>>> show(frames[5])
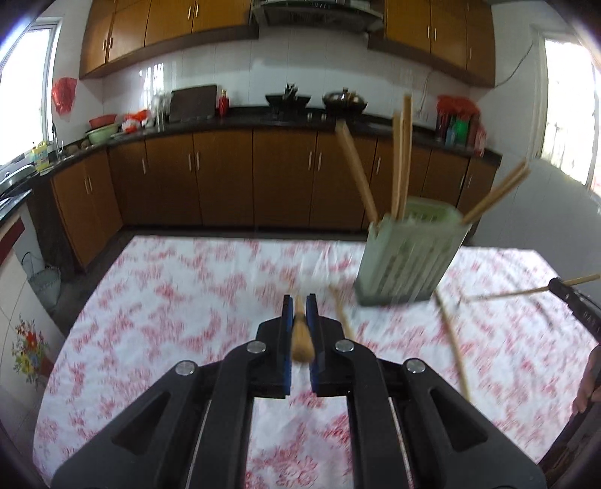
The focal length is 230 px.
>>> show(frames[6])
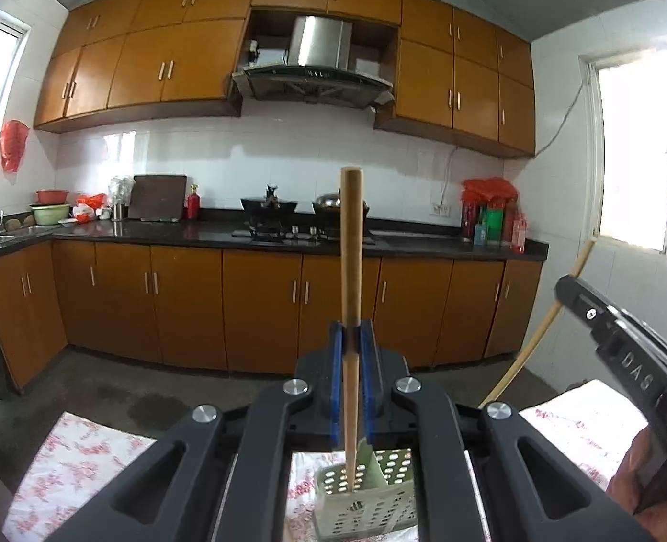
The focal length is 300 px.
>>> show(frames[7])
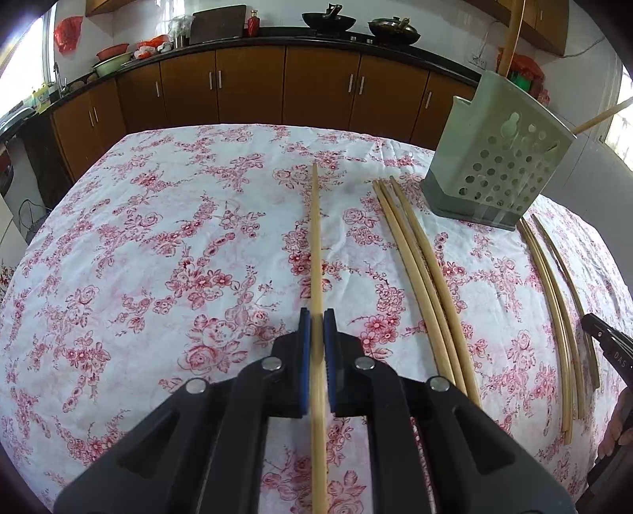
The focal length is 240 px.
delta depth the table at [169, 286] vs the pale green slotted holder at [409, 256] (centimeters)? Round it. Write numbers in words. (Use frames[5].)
Five centimetres.

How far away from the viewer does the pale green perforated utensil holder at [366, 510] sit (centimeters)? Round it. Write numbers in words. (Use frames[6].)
Twenty-one centimetres.

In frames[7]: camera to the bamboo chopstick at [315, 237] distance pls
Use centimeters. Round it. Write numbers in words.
Sixteen centimetres.

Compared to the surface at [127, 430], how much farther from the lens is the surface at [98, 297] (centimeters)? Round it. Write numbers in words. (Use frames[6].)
Twenty-nine centimetres.

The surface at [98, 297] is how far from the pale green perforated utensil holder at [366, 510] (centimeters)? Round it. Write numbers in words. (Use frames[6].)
One hundred sixty-two centimetres.

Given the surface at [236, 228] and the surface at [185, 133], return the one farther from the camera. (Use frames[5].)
The surface at [236, 228].

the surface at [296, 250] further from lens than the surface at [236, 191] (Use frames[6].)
No.

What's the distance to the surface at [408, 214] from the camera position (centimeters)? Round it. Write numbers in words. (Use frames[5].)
Twenty-nine centimetres.

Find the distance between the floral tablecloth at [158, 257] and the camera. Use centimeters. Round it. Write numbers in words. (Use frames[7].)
Fourteen centimetres.

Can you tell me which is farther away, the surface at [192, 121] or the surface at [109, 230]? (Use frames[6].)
The surface at [192, 121].

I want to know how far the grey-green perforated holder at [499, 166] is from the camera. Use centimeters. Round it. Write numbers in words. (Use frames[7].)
Fifteen centimetres.

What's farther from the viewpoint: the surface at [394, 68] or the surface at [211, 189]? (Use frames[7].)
The surface at [394, 68].

